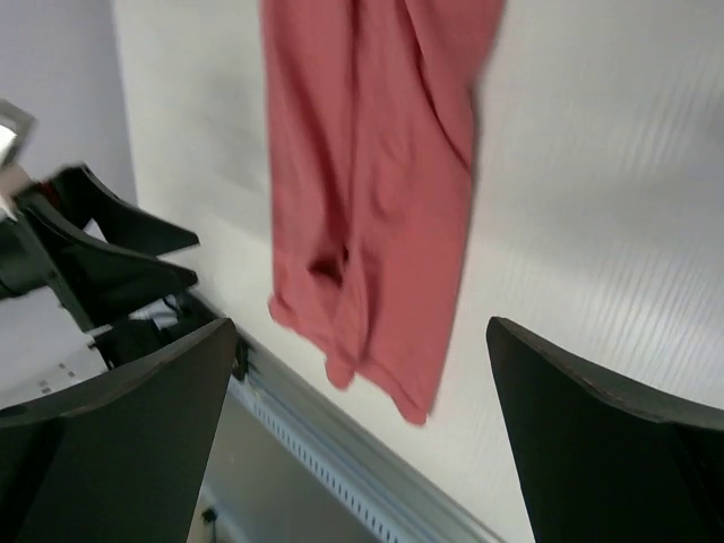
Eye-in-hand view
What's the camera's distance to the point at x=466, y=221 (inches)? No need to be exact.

13 in

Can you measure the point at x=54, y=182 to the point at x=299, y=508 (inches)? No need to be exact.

20 in

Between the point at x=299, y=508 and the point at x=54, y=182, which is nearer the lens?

The point at x=54, y=182

